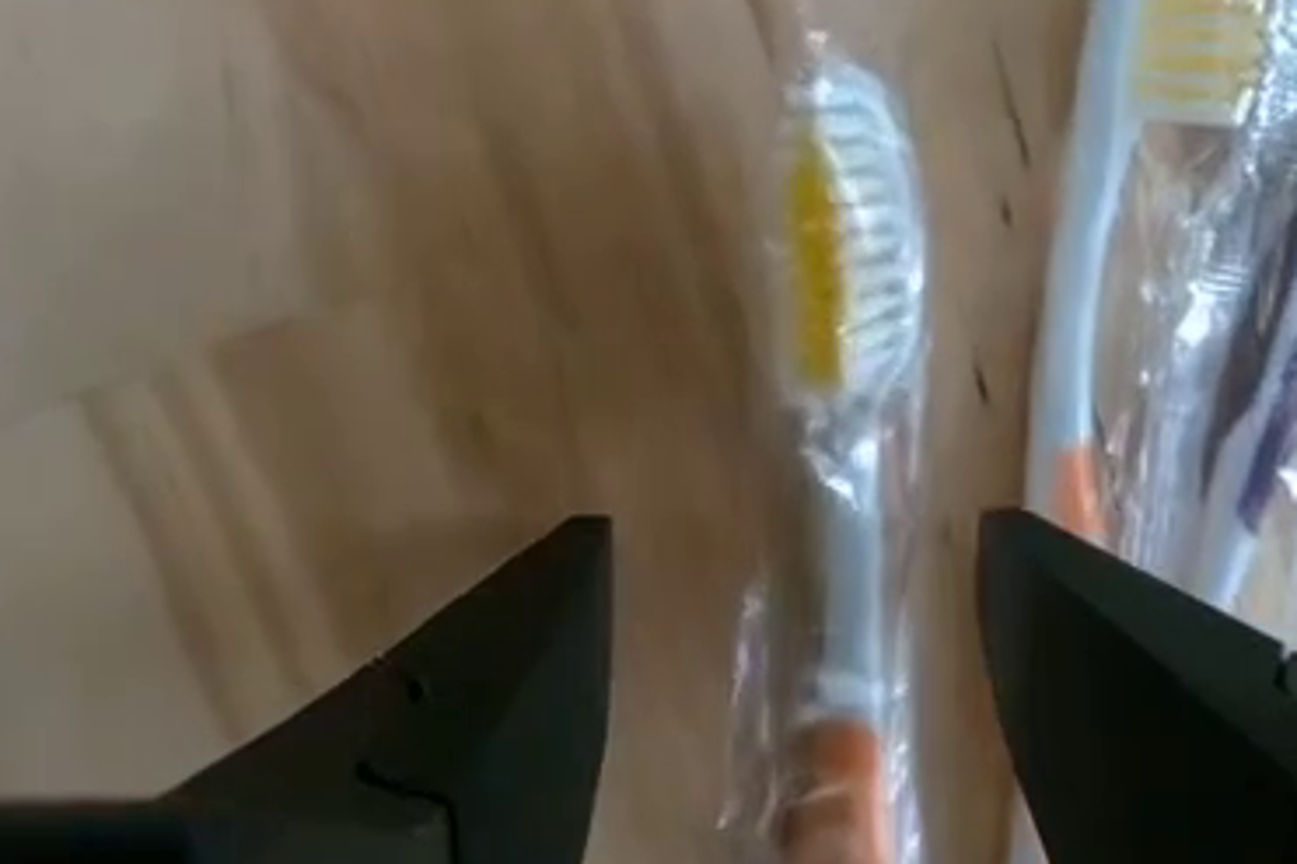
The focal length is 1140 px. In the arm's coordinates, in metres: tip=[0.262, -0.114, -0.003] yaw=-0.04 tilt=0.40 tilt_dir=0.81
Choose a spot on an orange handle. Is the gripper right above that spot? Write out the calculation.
Orange handle: pixel (840, 841)
Spot straight below the gripper: (780, 526)
Error right in the picture ≈ 0.007 m
Error up in the picture ≈ -0.035 m
Picture right, in the arm's axes = (cos(yaw), sin(yaw)) = (cos(-0.04), sin(-0.04)) = (0.999, -0.040)
Picture up, in the arm's axes = (-sin(yaw), cos(yaw)) = (0.040, 0.999)
Move = error right · picture right + error up · picture up = 0.007 · (0.999, -0.040) + (-0.035) · (0.040, 0.999) = (0.006, -0.035) m
Target = tip + move = (0.262, -0.114) + (0.006, -0.035) = (0.268, -0.149) m
Distance to move = √(0.006² + (-0.035)²) = 0.036 m
Lined up (within 0.02 m)? 0.036 ≥ 0.02, so no
